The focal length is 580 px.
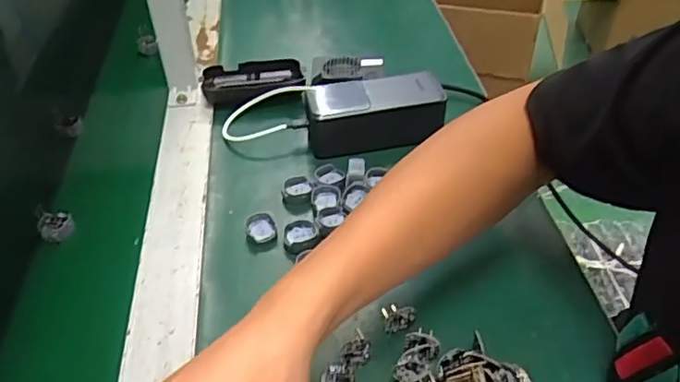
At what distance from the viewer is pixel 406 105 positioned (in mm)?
535

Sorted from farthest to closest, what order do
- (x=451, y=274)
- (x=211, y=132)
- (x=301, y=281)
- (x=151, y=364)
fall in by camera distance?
1. (x=211, y=132)
2. (x=451, y=274)
3. (x=151, y=364)
4. (x=301, y=281)

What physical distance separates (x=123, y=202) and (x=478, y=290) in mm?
312

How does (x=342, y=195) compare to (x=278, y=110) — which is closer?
(x=342, y=195)

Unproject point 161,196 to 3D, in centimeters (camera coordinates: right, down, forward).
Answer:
(-15.9, 0.5, 51.6)

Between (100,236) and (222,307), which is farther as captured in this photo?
(100,236)

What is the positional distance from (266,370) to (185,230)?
227mm

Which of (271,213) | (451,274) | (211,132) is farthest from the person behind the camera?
(211,132)

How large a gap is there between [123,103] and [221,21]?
0.678 ft

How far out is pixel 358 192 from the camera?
50.4cm

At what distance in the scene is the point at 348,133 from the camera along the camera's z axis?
54.1 cm

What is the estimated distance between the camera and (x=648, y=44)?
0.320 meters

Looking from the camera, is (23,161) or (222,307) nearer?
(222,307)

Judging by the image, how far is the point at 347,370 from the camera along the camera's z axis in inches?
15.35

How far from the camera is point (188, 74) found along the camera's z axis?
2.049 feet

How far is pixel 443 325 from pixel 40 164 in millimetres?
439

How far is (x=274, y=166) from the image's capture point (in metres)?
0.551

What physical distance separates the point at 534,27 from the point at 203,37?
1066 millimetres

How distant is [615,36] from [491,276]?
5.020 ft

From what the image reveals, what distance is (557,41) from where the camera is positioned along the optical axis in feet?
5.318

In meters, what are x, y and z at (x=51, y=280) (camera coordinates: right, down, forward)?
(-0.235, 0.073, 0.472)

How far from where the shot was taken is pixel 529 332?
0.406 meters

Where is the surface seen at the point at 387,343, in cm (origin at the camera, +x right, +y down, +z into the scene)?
(3.3, 10.7, 40.4)
